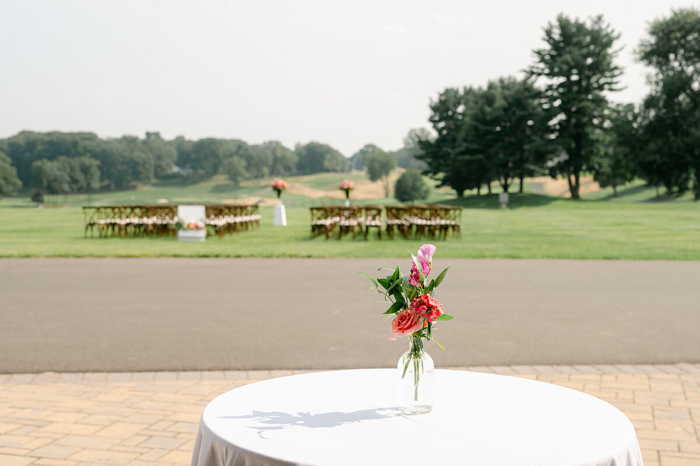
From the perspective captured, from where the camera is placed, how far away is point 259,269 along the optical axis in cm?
1336

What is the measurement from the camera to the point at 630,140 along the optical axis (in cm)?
5459

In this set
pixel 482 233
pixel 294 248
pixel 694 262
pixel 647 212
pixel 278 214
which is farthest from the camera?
pixel 647 212

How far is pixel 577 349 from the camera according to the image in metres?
6.44

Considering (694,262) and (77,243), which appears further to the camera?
(77,243)

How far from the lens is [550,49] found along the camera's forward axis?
5641 centimetres

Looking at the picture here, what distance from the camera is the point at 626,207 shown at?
145ft

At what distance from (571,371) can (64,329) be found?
519 cm

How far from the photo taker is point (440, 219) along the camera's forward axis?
70.3ft

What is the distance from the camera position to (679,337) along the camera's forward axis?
7066mm

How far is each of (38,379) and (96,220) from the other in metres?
19.2

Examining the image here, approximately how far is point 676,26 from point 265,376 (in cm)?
5723

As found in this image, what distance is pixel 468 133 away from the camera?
6444cm

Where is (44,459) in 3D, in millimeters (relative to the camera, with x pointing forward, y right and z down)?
(3699, -1654, 1226)

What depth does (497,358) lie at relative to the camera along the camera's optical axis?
6.06 m

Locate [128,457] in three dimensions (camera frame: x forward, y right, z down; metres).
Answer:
(3.72, -1.20, 1.22)

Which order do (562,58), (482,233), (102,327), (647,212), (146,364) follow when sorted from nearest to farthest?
(146,364), (102,327), (482,233), (647,212), (562,58)

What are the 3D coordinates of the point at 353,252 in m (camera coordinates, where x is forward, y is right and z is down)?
(16.92, 0.09, 0.49)

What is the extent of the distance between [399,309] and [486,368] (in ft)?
12.0

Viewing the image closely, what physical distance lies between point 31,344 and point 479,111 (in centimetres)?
5882

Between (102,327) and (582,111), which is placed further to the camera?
(582,111)

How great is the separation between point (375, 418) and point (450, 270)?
1121 cm
